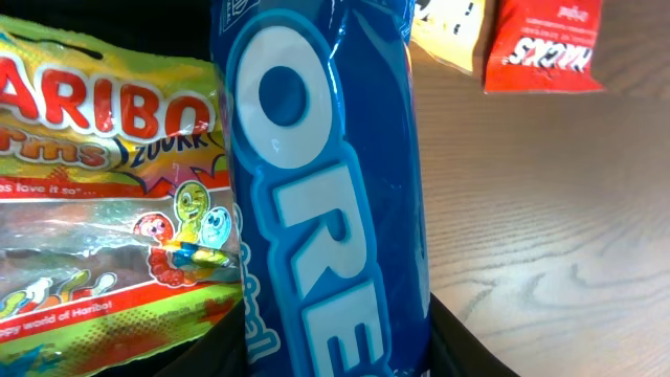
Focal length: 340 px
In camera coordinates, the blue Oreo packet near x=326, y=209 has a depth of 0.068 metres.
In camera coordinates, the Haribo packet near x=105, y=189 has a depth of 0.138 metres.
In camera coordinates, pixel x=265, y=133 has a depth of 0.069 metres.
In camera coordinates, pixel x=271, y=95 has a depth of 0.069 metres.
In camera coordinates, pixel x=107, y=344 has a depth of 0.151 metres.
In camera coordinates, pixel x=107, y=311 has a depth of 0.152 metres.
